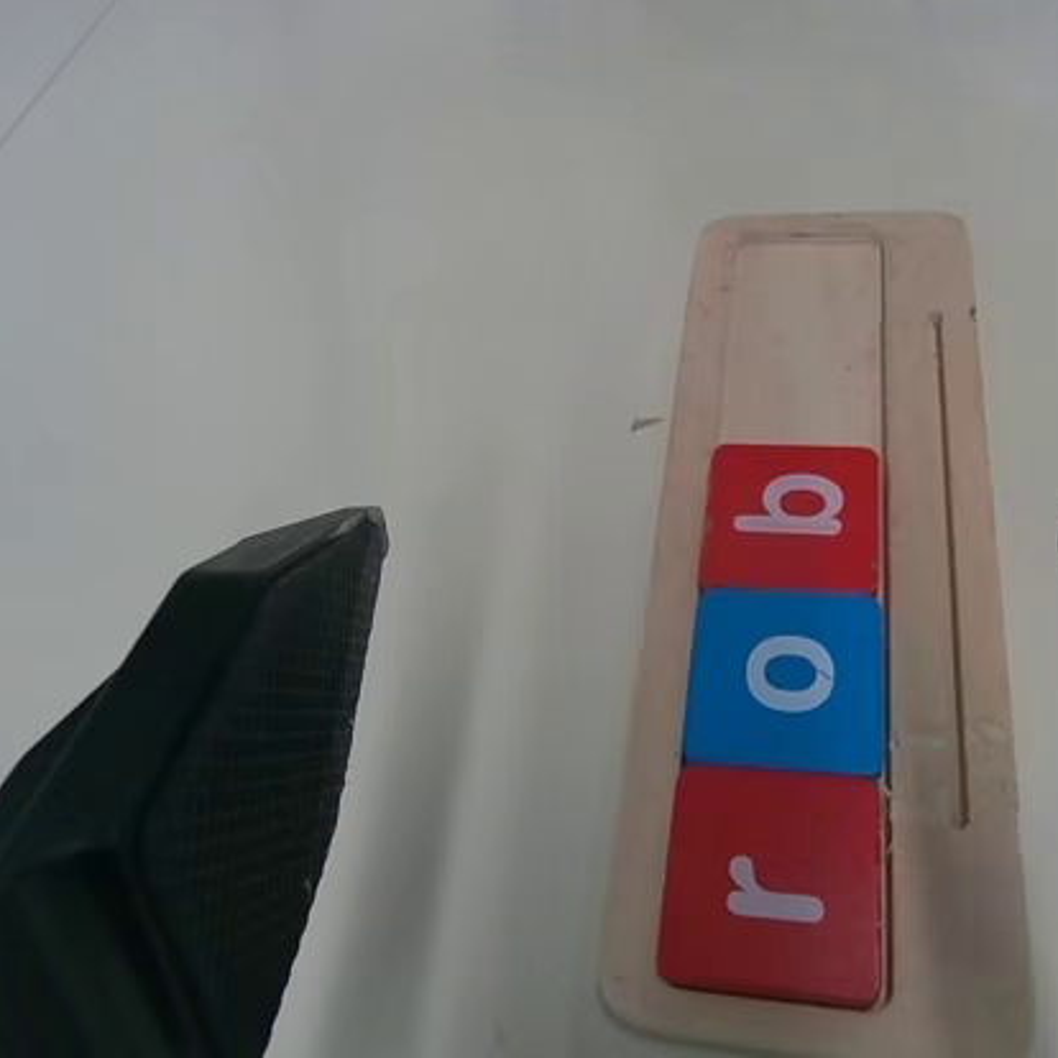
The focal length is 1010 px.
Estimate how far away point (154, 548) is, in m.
0.206
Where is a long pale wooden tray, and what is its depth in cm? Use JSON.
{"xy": [831, 323], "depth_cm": 20.9}
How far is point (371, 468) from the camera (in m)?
0.210
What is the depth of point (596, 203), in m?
0.249
